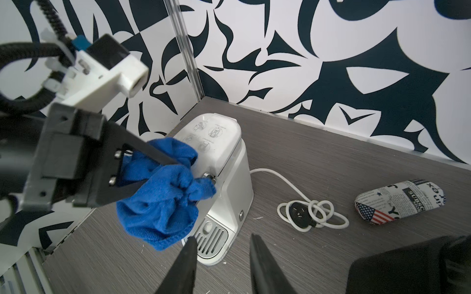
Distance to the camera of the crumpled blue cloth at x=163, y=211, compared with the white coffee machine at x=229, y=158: closer.
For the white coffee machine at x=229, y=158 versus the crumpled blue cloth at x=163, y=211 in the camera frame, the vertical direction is up.
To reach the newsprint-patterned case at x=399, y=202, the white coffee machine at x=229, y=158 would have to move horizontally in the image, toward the right.
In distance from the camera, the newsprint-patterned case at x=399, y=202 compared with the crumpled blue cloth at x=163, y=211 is farther.
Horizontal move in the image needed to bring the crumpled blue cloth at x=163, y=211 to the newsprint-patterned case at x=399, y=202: right.
